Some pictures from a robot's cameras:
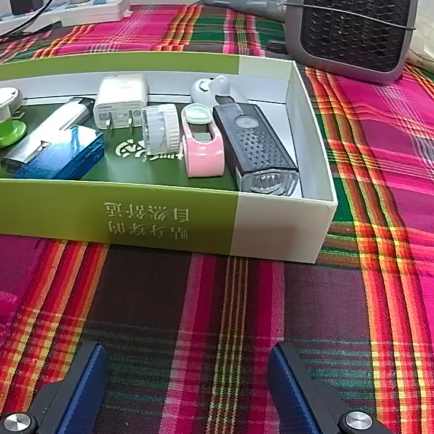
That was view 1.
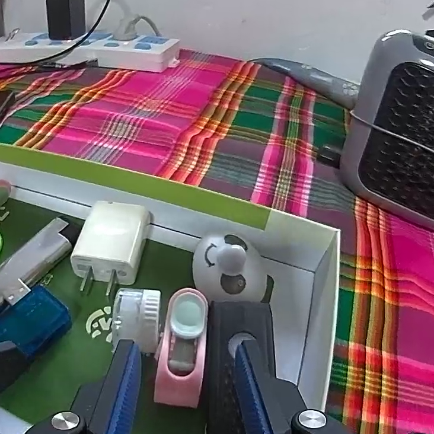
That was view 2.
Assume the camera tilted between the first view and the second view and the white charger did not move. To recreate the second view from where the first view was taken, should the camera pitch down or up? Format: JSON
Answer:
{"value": "up"}
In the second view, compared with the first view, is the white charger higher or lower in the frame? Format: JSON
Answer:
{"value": "lower"}
